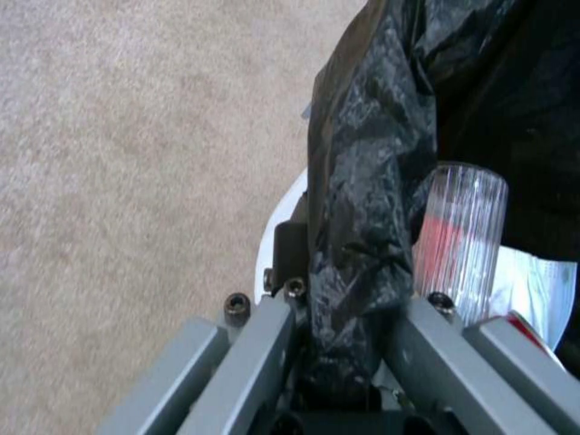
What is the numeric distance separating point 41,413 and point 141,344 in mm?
111

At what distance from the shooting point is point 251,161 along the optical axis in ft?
1.629

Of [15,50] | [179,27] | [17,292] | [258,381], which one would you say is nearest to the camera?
[258,381]

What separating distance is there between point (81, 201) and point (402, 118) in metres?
0.420

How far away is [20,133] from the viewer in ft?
1.223

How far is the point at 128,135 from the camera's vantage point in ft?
1.395

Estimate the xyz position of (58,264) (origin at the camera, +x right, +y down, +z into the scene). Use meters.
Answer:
(-0.279, 0.043, 0.353)

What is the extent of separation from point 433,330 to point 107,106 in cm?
47.9

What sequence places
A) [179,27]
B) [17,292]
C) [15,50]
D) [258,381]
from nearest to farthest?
[258,381] < [17,292] < [15,50] < [179,27]

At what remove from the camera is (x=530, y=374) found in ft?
0.257

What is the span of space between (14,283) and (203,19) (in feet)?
1.396

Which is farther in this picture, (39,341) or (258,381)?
(39,341)

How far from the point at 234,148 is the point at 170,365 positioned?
1.403 ft

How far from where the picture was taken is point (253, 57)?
568 mm

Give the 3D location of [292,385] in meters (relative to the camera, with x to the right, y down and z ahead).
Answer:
(0.001, 0.042, 0.098)

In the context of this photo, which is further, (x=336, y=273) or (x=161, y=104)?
(x=161, y=104)

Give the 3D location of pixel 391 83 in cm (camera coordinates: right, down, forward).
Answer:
(3.1, -3.1, 9.0)

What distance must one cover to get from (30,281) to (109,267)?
7.9cm

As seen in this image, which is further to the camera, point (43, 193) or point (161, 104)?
point (161, 104)

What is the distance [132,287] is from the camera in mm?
377

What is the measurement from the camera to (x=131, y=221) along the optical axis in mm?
396

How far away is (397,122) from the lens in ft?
0.290

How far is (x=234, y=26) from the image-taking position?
22.55 inches
